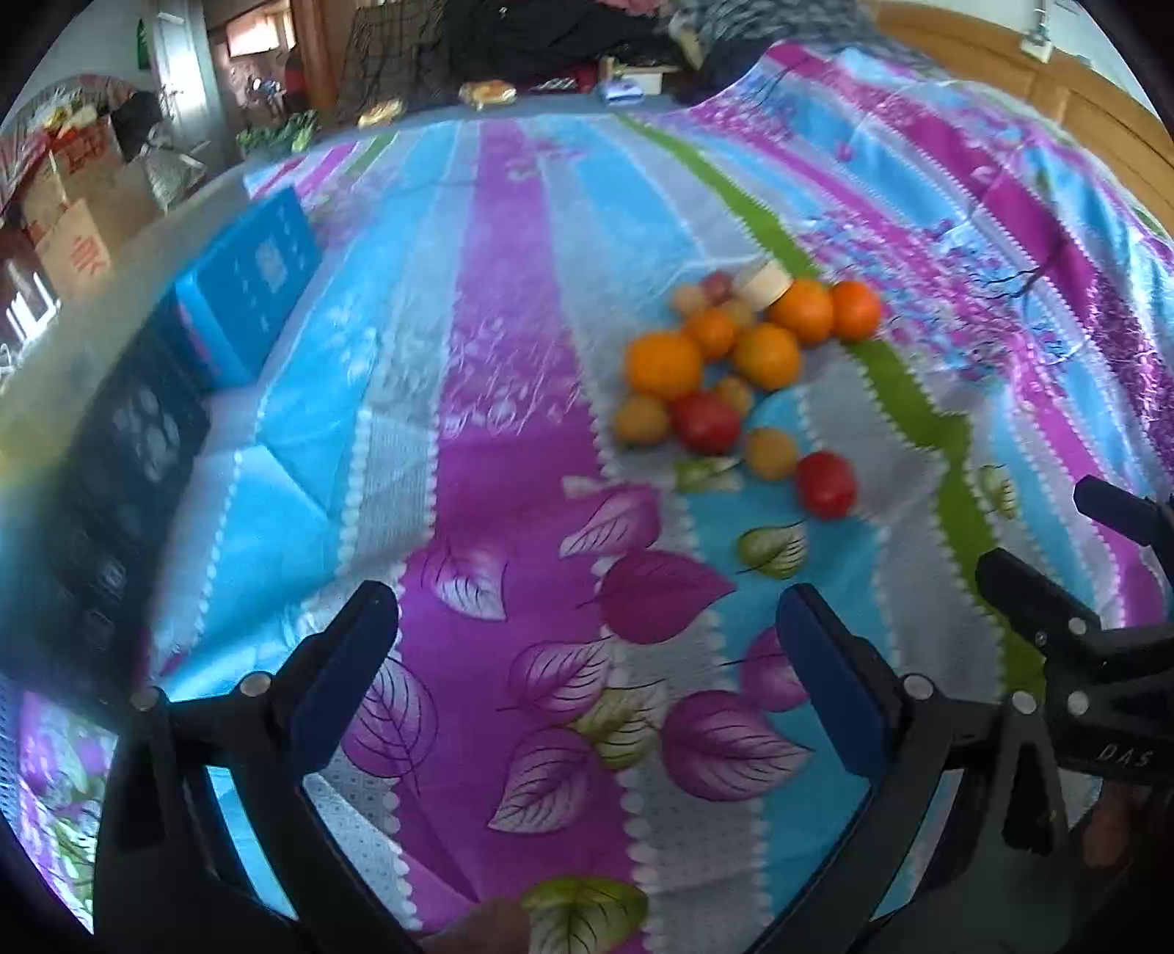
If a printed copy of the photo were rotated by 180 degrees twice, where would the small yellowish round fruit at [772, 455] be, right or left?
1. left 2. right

2

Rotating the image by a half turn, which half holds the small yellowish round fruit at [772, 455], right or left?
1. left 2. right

1

